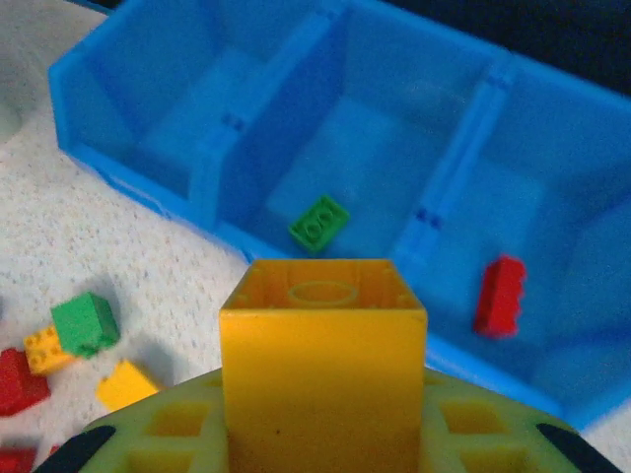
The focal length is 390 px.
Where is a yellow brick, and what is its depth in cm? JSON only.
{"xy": [46, 359], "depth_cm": 29.9}
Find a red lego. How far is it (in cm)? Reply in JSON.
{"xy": [503, 290], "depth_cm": 31.1}
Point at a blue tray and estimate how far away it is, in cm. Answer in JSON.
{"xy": [392, 137], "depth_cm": 40.5}
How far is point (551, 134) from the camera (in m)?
0.34
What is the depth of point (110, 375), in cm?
28.4
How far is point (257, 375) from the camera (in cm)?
6.1
